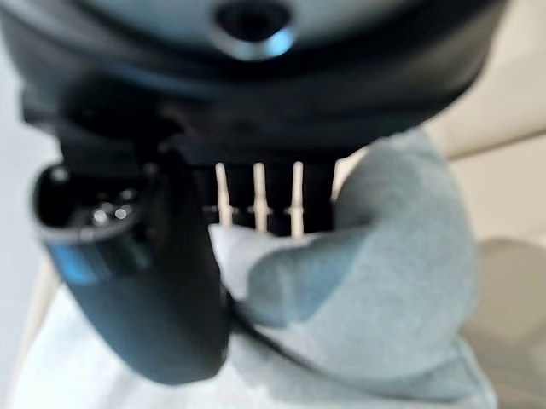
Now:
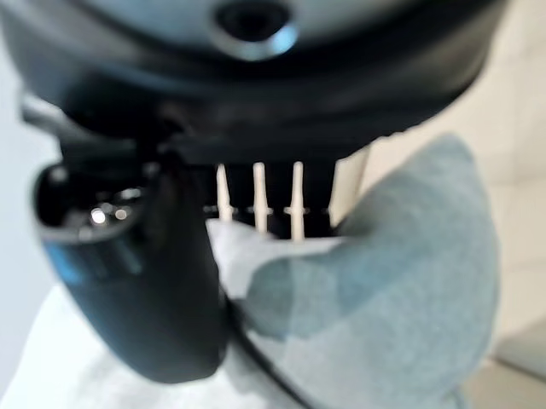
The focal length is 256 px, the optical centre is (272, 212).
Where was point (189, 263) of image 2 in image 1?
on the gripper
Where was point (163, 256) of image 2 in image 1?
on the gripper
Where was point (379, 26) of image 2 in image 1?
on the gripper
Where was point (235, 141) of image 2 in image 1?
on the gripper
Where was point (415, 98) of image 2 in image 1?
on the gripper
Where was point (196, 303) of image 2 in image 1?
on the gripper
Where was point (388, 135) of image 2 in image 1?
on the gripper
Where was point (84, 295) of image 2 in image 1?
on the gripper
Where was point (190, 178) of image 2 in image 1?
on the gripper
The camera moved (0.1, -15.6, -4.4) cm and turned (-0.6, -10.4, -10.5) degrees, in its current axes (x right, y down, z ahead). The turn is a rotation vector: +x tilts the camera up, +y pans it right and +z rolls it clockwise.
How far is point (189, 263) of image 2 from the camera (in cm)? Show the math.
Same point in image 1: it moves with the camera, so can't triangulate
Estimated depth ≈ 7.1 cm
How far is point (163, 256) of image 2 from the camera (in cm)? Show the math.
Same point in image 1: it moves with the camera, so can't triangulate
Estimated depth ≈ 6.3 cm
